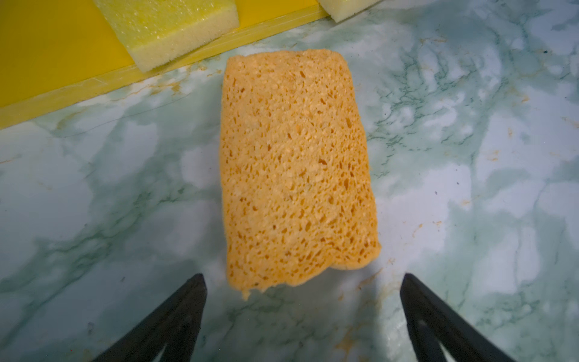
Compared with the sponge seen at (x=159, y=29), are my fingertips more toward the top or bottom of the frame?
bottom
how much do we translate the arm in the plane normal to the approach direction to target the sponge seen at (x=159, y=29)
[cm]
8.0 centimetres to the left, 10.3 centimetres up
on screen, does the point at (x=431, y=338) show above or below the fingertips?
below
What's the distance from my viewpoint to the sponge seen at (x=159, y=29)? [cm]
11.6 centimetres
